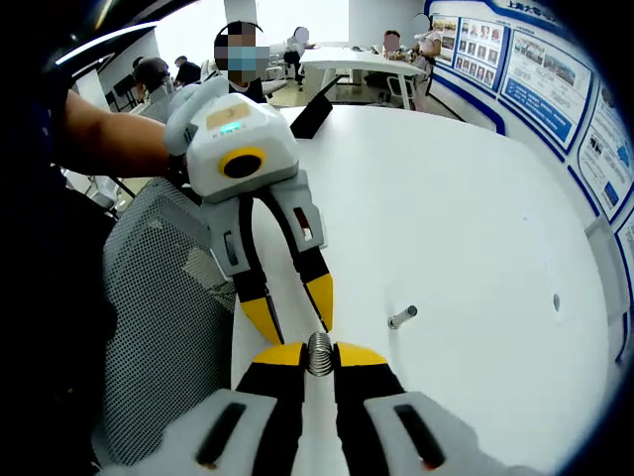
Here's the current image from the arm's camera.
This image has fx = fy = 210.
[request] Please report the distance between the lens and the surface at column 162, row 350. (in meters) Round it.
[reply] 0.15
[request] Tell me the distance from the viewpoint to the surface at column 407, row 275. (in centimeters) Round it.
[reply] 26
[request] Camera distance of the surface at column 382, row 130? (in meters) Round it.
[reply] 0.46
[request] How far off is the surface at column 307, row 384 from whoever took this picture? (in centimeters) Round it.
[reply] 19
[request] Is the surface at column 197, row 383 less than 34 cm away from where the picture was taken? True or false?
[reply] true
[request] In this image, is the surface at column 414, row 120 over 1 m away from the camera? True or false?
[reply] false
